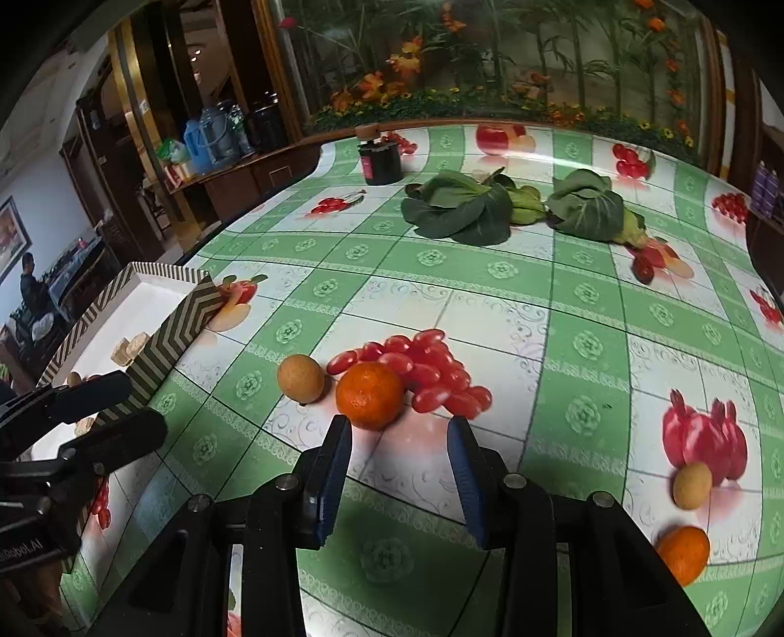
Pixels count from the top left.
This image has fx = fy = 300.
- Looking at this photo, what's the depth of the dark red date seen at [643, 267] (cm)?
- 18.1 centimetres
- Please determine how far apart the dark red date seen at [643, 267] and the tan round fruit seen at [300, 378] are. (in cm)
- 27.0 centimetres
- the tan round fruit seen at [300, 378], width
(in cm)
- 3.1 centimetres
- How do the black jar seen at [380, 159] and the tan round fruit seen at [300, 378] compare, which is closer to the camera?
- The tan round fruit
